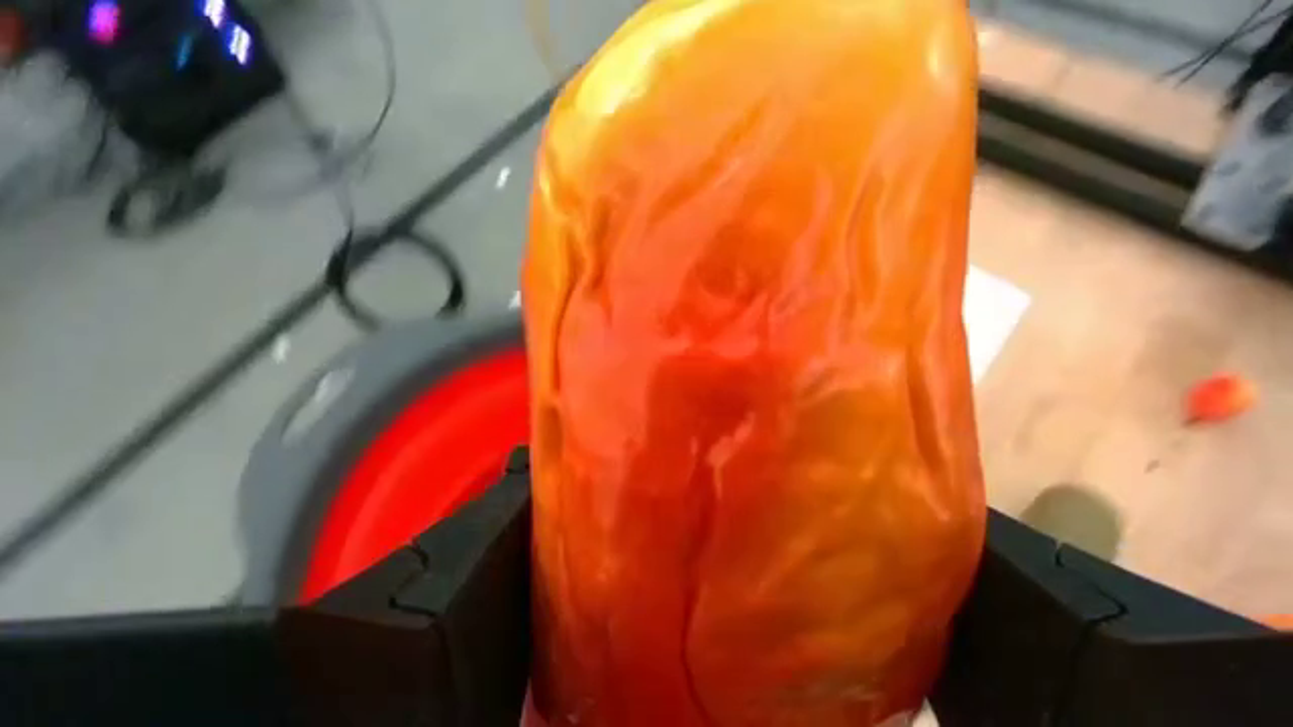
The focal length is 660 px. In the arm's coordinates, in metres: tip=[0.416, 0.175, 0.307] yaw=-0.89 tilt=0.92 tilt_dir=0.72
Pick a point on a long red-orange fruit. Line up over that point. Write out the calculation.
Long red-orange fruit: at (758, 364)
Where the gripper would land: (712, 484)
Error right in the picture ≈ 0.003 m
Error up in the picture ≈ -0.008 m (measured in the arm's xy plane; from this camera angle, the point appears above the landing spot)
Picture right, in the arm's axes = (cos(yaw), sin(yaw)) = (cos(-0.89), sin(-0.89)) = (0.629, -0.777)
Picture up, in the arm's axes = (-sin(yaw), cos(yaw)) = (0.777, 0.629)
Move = error right × picture right + error up × picture up = 0.003 × (0.629, -0.777) + (-0.008) × (0.777, 0.629) = (-0.004, -0.007) m
New position = tip + move = (0.416, 0.175) + (-0.004, -0.007) = (0.412, 0.168) m
Distance to move = √((-0.004)² + (-0.007)²) = 0.008 m
Lined up to begin with (within 0.02 m)? 0.008 < 0.02, so yes
